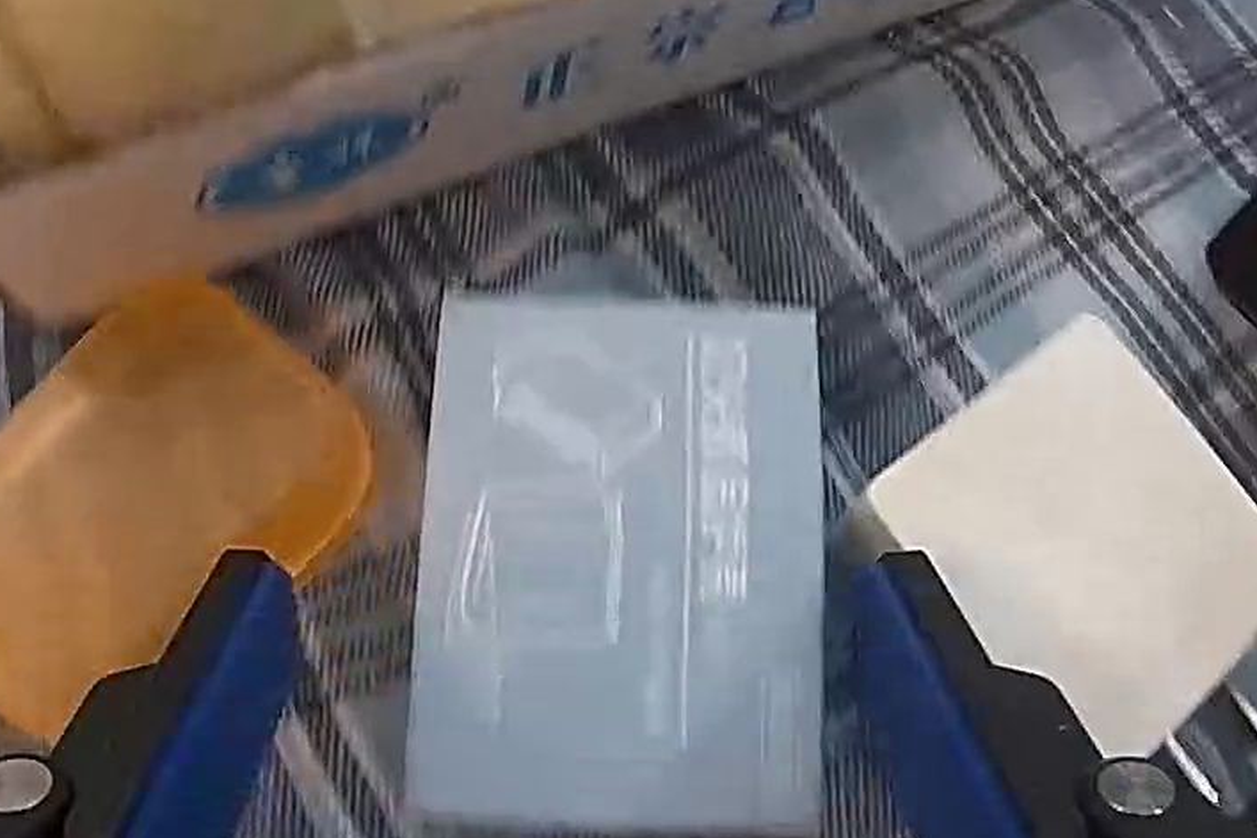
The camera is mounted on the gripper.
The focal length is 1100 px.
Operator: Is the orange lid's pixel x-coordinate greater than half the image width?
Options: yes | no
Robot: no
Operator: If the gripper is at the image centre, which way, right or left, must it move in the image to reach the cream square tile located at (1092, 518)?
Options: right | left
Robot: right
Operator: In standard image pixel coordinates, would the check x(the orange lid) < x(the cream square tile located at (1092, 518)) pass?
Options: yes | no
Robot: yes
